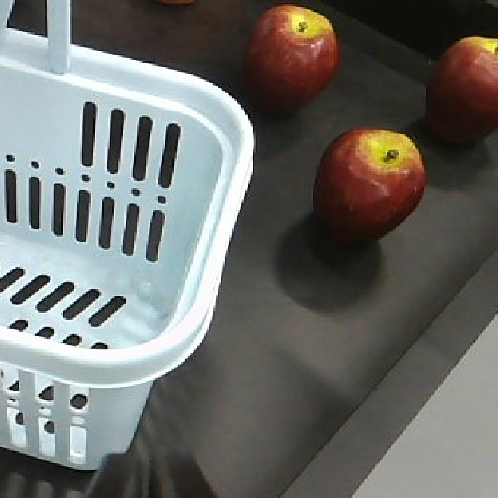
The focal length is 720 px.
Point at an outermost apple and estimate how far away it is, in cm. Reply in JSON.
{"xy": [479, 86], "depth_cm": 57.6}
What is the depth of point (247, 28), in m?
0.70
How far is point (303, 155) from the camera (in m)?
0.60
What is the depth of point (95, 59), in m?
0.38
